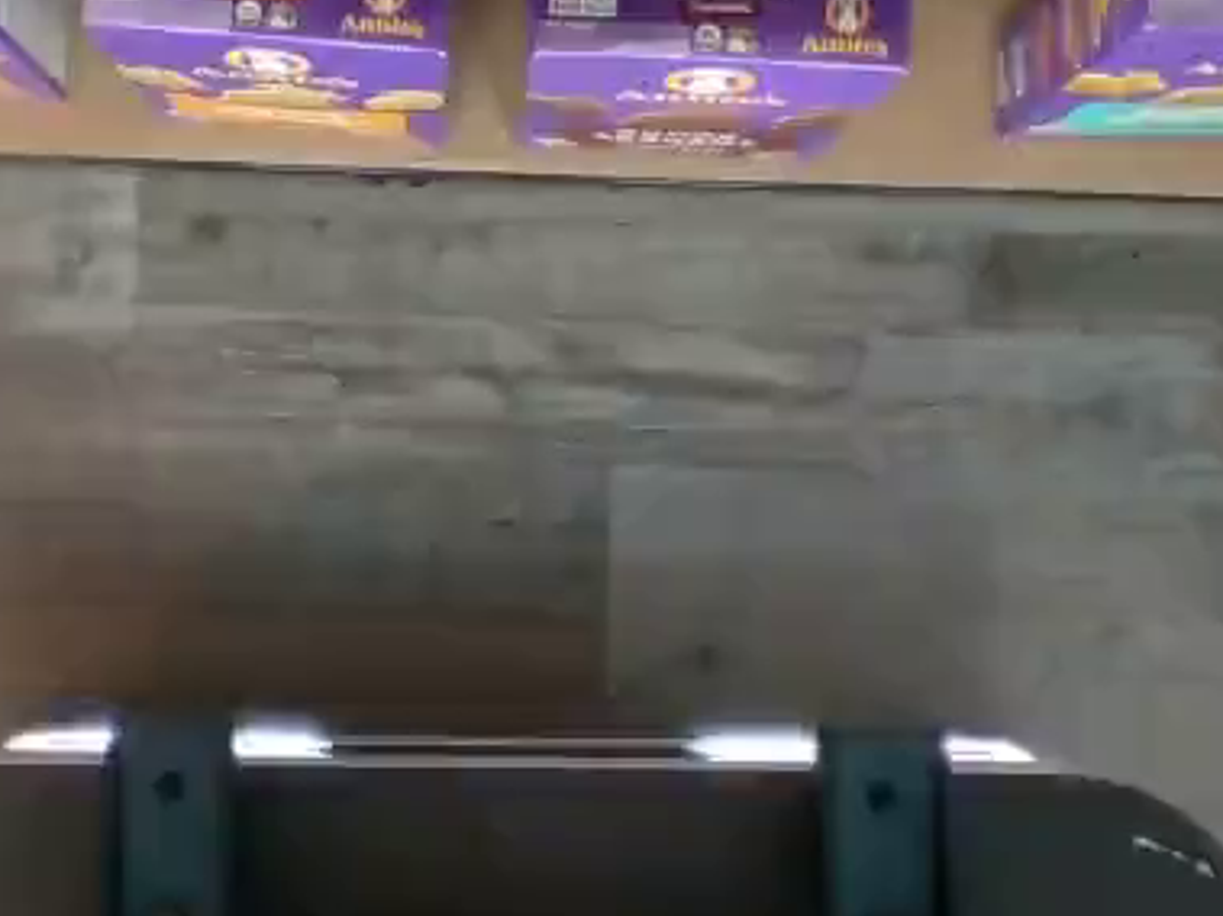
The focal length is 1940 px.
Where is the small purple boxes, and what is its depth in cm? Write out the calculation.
Pixel: (269, 27)
Endpoints: (88, 0), (446, 22)
Span in pixels = sqrt((446 - 88)**2 + (22 - 0)**2) = 359 px
Physical span ~ 13.4 cm
Distance = focal length * physical span / span in pixels = 1940 * 13.4 / 359 = 72.4 cm
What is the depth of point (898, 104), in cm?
92.5
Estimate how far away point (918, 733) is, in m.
0.65
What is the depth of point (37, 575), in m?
1.01
